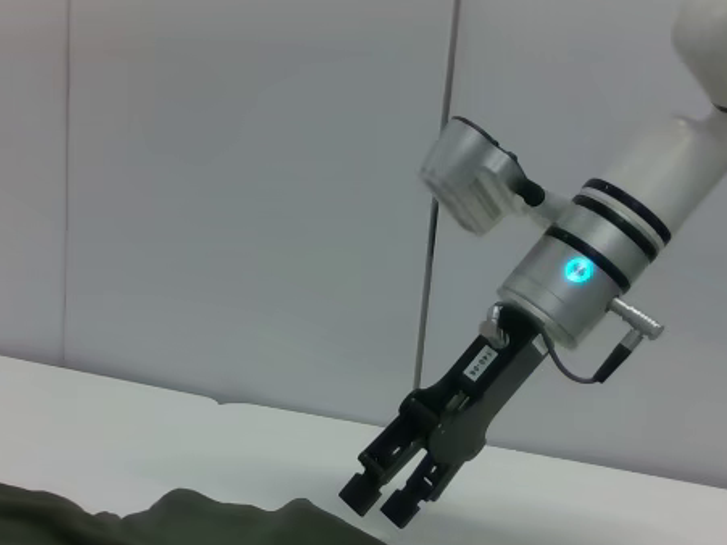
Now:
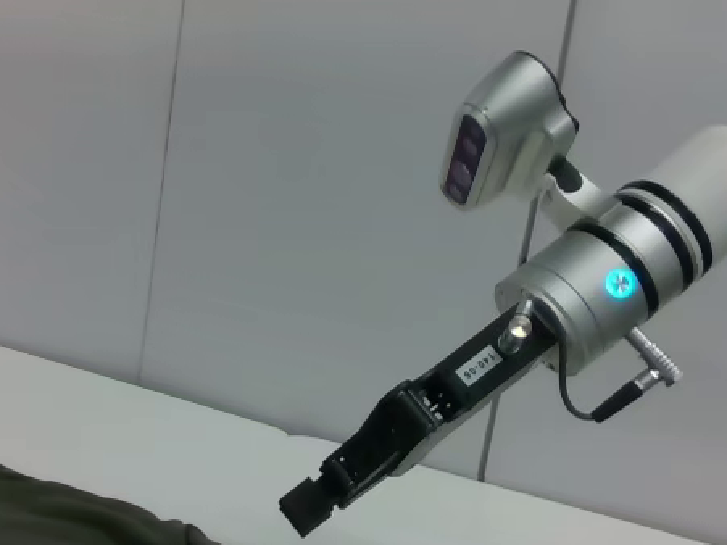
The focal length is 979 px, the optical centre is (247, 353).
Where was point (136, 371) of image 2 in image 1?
[59, 353]
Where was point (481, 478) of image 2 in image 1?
hidden
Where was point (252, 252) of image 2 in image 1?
[165, 222]
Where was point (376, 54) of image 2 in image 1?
[272, 10]
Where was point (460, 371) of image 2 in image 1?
moved
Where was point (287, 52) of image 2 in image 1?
[182, 14]
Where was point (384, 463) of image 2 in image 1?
moved
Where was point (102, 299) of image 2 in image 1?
[16, 282]
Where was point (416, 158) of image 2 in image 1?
[321, 115]
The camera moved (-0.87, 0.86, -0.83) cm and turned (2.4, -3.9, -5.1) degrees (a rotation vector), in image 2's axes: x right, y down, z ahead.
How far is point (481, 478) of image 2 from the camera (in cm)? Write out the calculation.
In image 1: hidden, so can't triangulate
Depth by eye ≈ 85.2 cm
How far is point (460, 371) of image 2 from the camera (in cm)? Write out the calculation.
In image 1: it moved, so can't triangulate
Depth by eye ≈ 46.2 cm
